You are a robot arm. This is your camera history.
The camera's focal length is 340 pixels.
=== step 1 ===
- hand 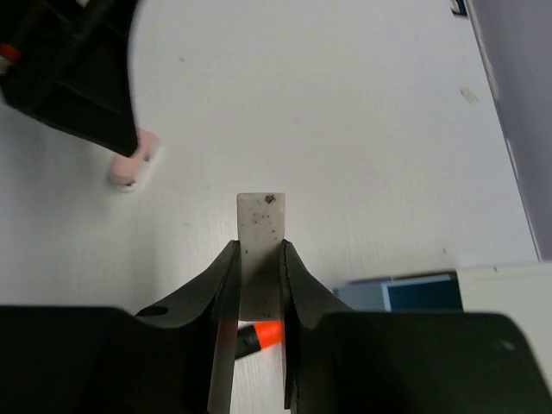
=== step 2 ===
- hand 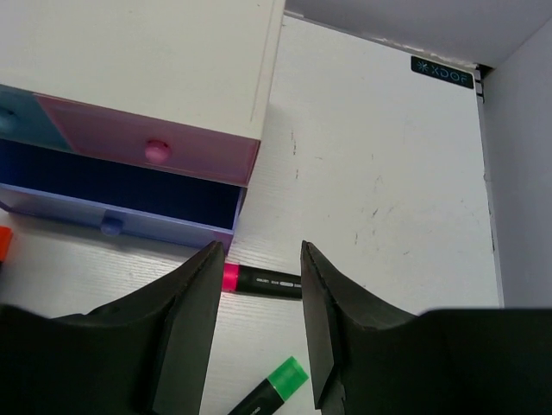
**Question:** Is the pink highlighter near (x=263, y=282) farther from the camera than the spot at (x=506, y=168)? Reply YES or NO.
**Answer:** NO

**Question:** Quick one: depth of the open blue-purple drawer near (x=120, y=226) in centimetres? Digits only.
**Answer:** 31.4

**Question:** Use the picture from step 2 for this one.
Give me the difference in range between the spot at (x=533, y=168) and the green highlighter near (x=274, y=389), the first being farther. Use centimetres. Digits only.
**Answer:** 14.2

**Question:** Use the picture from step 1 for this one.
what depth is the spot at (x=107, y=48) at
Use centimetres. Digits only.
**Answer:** 18.4

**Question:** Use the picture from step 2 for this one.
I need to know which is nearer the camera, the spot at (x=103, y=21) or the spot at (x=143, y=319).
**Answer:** spot at (x=143, y=319)

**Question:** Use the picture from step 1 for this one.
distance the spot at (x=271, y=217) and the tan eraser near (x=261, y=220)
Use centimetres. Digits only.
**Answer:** 0.5

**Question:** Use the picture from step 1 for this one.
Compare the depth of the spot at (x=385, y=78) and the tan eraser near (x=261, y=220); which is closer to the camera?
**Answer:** tan eraser near (x=261, y=220)

